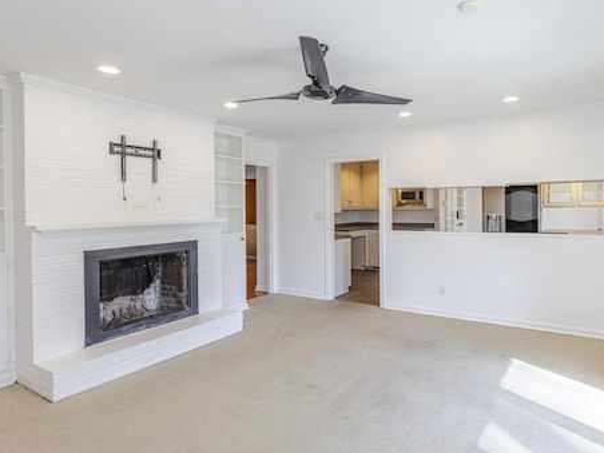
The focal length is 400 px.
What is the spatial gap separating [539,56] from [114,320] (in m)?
4.25

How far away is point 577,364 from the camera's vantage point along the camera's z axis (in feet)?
10.8

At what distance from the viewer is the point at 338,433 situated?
246 centimetres

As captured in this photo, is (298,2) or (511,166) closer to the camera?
(298,2)

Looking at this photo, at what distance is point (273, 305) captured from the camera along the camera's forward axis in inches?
226

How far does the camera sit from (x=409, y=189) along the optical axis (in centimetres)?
517

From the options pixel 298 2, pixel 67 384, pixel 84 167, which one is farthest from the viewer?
pixel 84 167

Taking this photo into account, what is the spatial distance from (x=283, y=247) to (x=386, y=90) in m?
3.48

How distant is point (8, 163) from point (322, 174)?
12.0 ft

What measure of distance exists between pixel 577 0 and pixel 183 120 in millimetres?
3792

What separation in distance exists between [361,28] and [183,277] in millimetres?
3223

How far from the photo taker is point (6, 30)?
259cm

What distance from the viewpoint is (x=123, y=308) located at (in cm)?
412

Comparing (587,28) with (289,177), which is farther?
(289,177)

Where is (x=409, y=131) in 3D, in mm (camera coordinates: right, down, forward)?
(1409, -1231, 5100)

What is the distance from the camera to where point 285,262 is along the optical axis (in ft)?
21.2

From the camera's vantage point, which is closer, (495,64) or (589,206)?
(495,64)

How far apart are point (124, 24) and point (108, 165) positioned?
5.94 feet

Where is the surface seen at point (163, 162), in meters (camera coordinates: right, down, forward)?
(-1.45, -0.68, 4.43)

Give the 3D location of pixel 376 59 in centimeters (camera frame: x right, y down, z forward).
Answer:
(54, -120, 285)

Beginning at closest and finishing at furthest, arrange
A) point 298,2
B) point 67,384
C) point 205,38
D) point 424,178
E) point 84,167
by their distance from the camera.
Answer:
point 298,2 < point 205,38 < point 67,384 < point 84,167 < point 424,178

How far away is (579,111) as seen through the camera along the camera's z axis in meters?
3.97

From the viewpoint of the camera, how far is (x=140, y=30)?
253 cm
